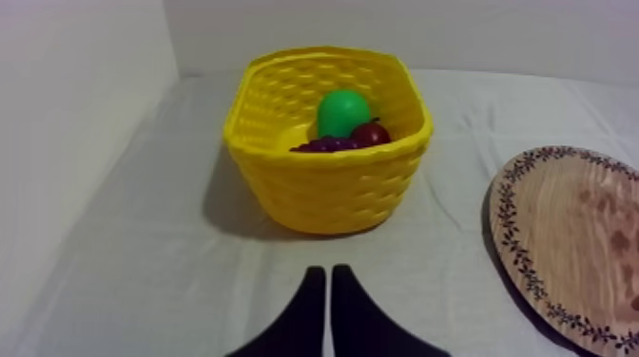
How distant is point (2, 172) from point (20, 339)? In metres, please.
0.173 m

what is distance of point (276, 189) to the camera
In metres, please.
0.309 m

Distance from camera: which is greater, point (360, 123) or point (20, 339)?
Point (360, 123)

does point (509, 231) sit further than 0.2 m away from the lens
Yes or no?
Yes

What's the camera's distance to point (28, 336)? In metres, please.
0.263 m

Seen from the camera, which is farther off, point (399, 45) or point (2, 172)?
Point (399, 45)

